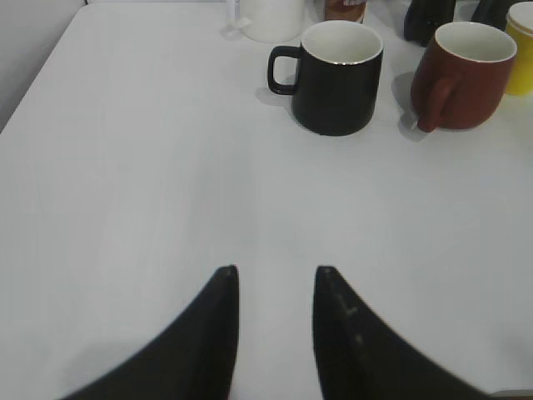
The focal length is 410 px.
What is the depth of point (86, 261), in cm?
32.8
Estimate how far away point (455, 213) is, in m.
0.361
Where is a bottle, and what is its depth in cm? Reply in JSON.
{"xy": [426, 16], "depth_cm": 53.0}
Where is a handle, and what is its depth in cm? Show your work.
Location: (439, 95)
Opposite edges: (424, 131), (447, 78)
Apparent size = √((447 − 424)² + (131 − 78)²) = 58 px
Physical size ≈ 5.4 cm
Distance from the camera = focal length × physical size ÷ apparent size = 410 × 5.4 ÷ 58 = 38.2 cm
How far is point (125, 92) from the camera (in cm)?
48.2
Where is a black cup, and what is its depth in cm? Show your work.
Location: (339, 53)
Opposite edges: (316, 132), (330, 21)
Apparent size = √((330 − 316)² + (132 − 21)²) = 112 px
Physical size ≈ 11.5 cm
Distance from the camera = focal length × physical size ÷ apparent size = 410 × 11.5 ÷ 112 = 42.1 cm
